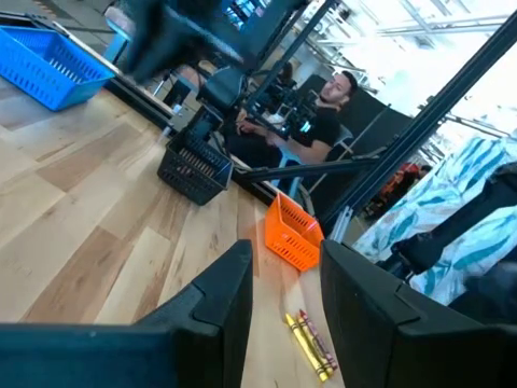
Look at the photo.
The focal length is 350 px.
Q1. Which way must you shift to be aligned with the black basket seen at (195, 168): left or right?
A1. left

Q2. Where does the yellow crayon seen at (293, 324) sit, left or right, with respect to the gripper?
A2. right

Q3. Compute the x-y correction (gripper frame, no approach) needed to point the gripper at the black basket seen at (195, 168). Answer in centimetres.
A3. left 10.8 and down 8.5

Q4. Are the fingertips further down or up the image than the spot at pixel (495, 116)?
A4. down

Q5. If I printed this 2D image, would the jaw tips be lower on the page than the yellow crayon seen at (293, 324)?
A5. no

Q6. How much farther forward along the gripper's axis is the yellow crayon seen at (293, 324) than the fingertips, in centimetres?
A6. 28.4

